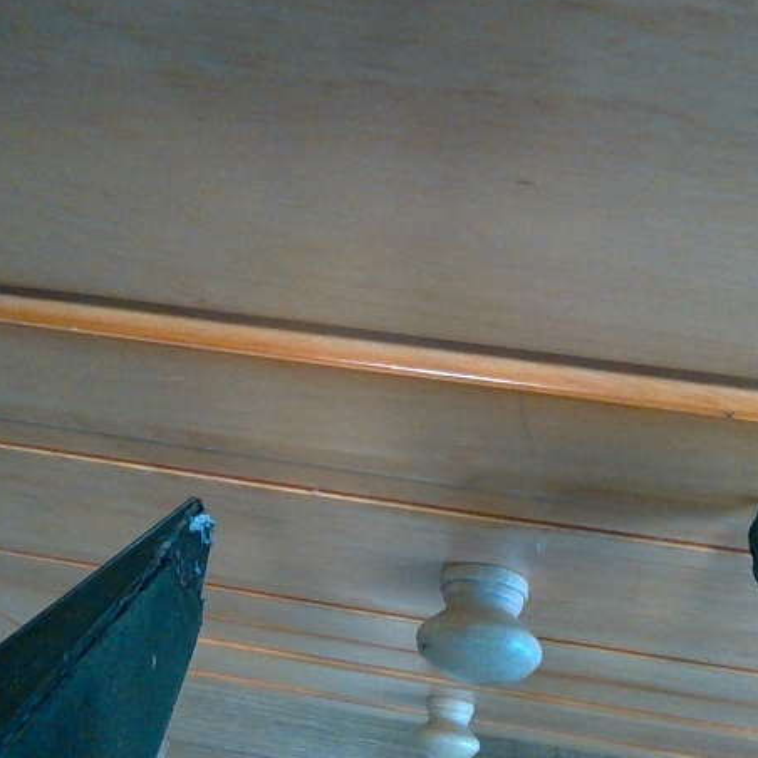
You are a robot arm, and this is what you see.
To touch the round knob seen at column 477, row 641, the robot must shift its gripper 0.4 cm right, 3.7 cm down and 0.5 cm forward.
